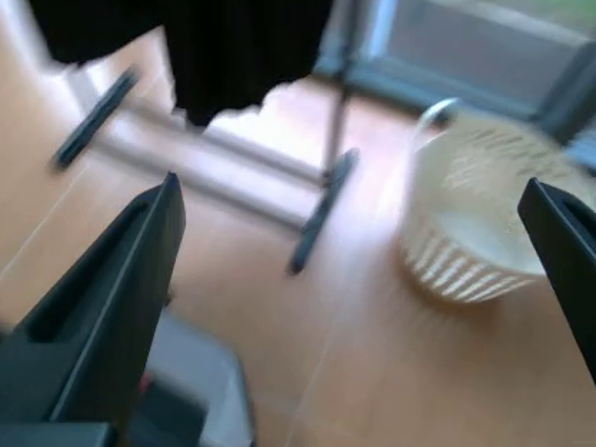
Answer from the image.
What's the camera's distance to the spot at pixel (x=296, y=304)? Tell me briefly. About 1.154 m.
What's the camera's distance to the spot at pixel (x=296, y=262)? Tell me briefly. About 1.185 m.
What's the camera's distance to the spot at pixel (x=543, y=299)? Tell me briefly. About 1.167 m.
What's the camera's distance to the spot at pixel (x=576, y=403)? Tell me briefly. About 1.073 m.
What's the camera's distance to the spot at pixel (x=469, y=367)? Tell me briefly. About 1.103 m.
